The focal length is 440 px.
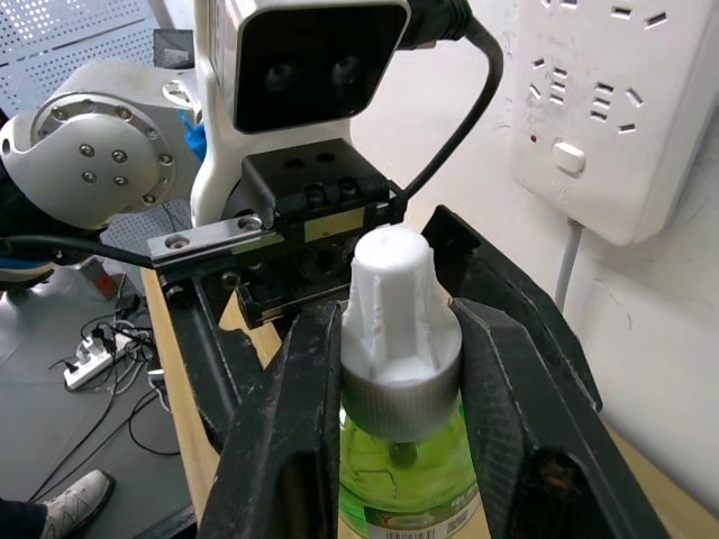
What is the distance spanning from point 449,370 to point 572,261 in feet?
0.77

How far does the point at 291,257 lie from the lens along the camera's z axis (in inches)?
5.63

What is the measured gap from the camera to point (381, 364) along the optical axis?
8.4cm

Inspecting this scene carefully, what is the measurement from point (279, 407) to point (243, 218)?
0.08 m

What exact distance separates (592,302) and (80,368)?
1570 millimetres

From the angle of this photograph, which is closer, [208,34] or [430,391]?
[430,391]

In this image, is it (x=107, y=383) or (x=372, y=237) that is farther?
(x=107, y=383)

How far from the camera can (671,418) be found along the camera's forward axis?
0.27m

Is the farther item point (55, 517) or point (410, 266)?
point (55, 517)

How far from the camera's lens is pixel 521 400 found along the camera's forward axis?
2.47 inches

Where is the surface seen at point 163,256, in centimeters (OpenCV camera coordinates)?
(-5.2, -0.3, 11.7)

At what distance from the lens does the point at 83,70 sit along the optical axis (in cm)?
19.1

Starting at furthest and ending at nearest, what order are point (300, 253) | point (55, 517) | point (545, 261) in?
1. point (55, 517)
2. point (545, 261)
3. point (300, 253)

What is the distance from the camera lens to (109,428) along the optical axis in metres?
1.24

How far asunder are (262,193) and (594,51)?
155 mm

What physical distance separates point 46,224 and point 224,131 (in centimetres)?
11.9

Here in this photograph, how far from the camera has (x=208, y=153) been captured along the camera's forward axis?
139 millimetres

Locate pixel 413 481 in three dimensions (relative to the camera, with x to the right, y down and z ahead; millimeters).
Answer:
(12, 48, 98)

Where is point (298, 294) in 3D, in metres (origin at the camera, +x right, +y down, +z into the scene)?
(-0.021, 0.009, 0.149)

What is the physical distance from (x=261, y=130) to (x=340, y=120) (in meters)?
0.03

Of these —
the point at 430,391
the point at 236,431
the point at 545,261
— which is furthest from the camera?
the point at 545,261

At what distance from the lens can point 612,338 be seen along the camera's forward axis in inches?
11.33

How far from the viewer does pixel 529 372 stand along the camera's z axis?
0.07 m
